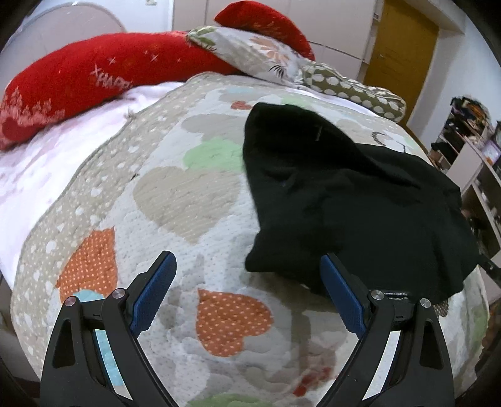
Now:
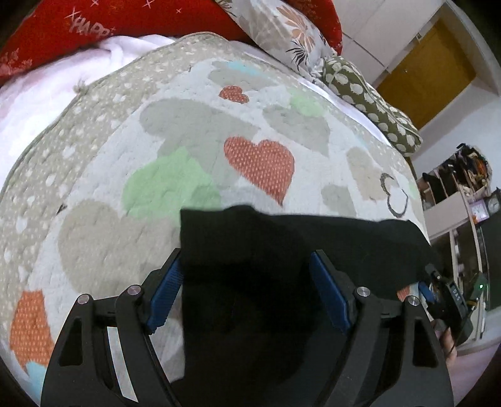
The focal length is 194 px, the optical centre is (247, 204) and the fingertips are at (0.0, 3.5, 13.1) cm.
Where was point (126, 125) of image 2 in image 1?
[173, 131]
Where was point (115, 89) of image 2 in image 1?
[156, 114]
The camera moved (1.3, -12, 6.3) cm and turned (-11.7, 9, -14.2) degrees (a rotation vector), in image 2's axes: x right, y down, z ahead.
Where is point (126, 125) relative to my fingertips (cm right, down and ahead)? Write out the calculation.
Same point in image 1: (173, 131)
Lens distortion: significant, but it mostly cancels in the depth
Corrected for the turn = (173, 131) rotated by (11.7, -9, 14.2) degrees = (154, 49)
Shift in y = 49 - 125 = -76 px
Pixels from centre = 49 - 204 = -155 px
Depth = (focal length * move down - pixels from centre * move ahead) / shift = (194 * (-12) - (-155) * 6.3) / (-76) = (-2328 - (-976.5)) / (-76) = -1351.5 / (-76) = 17.8 cm
Right of the camera ≈ -14.1 cm
Down from the camera ≈ -9.3 cm
Offset = (right, down, depth) - fingertips = (-14.1, -9.3, 17.8) - (0.0, 3.5, 13.1) = (-14.1, -12.8, 4.7) cm
Between the fingers? no
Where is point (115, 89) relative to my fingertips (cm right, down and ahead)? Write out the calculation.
Same point in image 1: (156, 114)
Lens distortion: too large to triangulate
Depth ≈ 17.9 cm
Right of the camera ≈ -17.9 cm
Down from the camera ≈ -15.6 cm
Offset = (right, down, depth) - fingertips = (-17.9, -15.6, 17.9) - (0.0, 3.5, 13.1) = (-17.9, -19.1, 4.8) cm
Between the fingers? no
